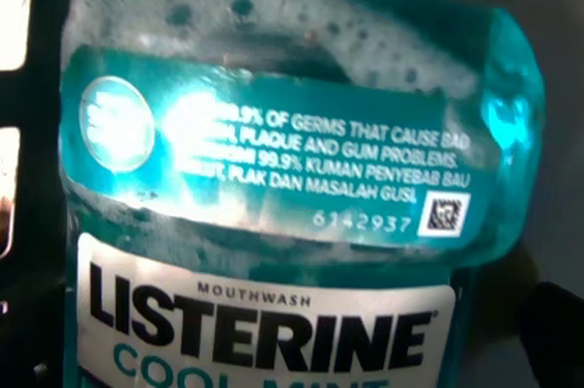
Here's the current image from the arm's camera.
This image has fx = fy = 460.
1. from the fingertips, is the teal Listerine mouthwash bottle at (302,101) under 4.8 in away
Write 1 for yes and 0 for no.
1
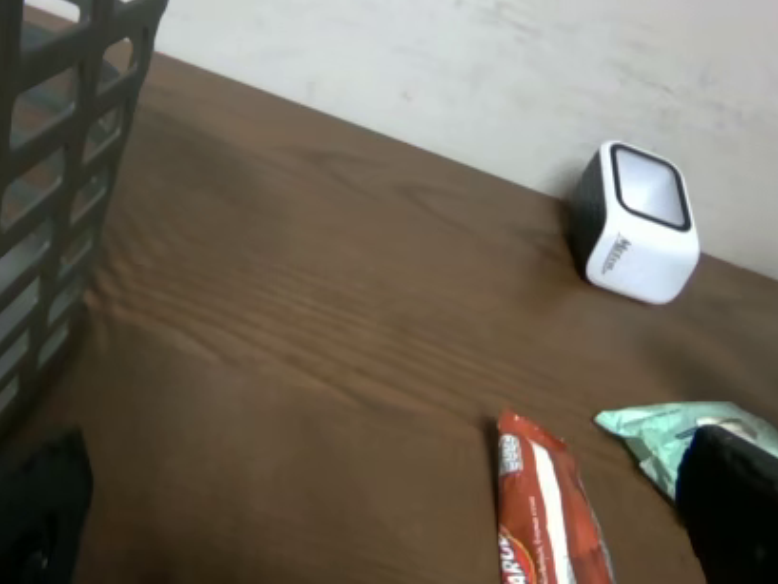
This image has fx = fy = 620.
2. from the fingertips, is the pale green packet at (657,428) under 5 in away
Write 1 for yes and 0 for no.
0
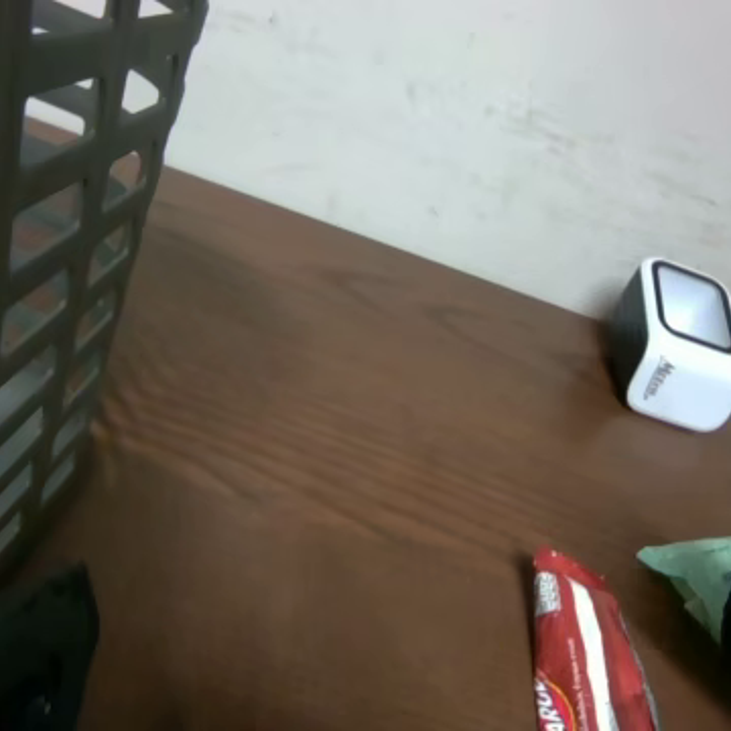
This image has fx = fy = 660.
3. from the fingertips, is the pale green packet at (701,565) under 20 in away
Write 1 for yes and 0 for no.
1
